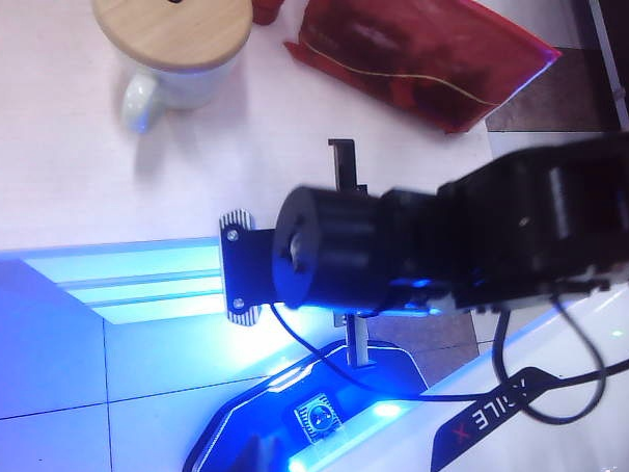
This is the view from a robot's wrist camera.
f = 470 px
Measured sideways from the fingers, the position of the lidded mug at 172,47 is 83 millimeters left.
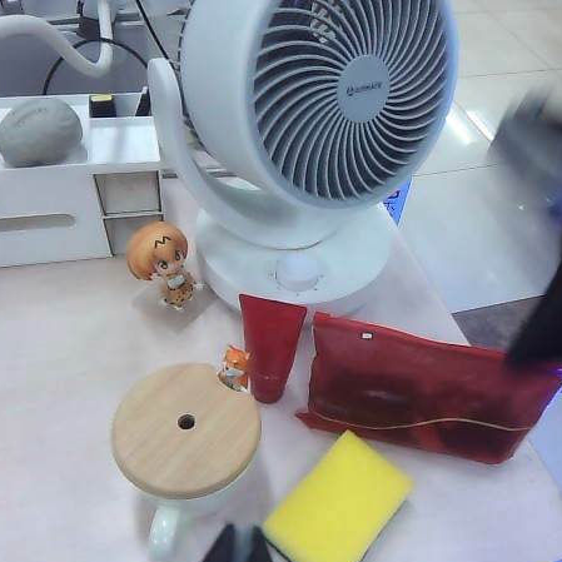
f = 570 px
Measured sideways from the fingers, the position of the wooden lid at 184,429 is 73 millimeters left.
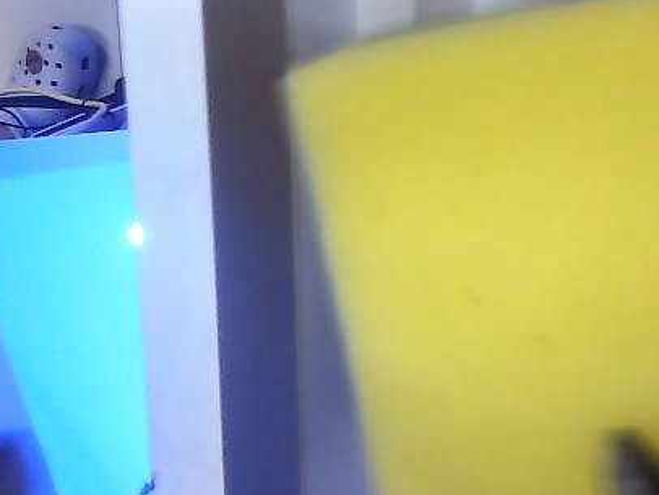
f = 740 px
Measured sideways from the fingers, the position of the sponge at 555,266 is 31 millimeters right.
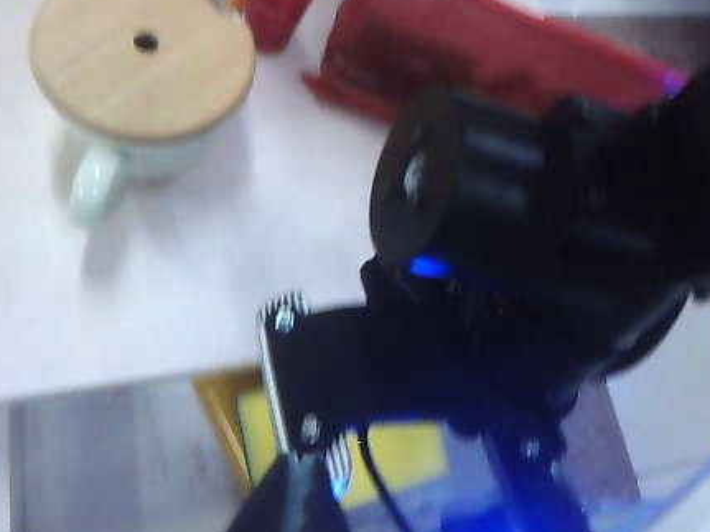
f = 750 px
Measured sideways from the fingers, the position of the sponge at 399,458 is 22 millimeters right.
